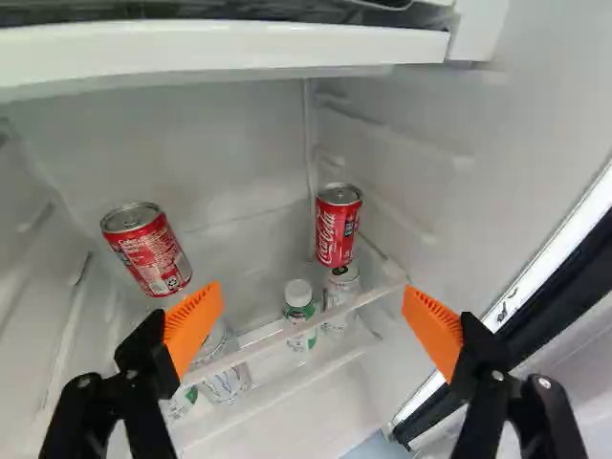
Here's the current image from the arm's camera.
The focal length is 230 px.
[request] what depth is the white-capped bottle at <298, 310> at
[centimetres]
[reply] Approximately 33.1 centimetres
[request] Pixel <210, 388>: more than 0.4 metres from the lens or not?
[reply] No
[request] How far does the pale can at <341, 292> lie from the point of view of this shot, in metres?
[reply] Approximately 0.329 metres
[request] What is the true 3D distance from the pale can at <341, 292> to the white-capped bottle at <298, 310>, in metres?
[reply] Approximately 0.068 metres
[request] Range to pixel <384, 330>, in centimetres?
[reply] Approximately 39.8 centimetres
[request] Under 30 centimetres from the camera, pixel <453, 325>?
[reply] Yes
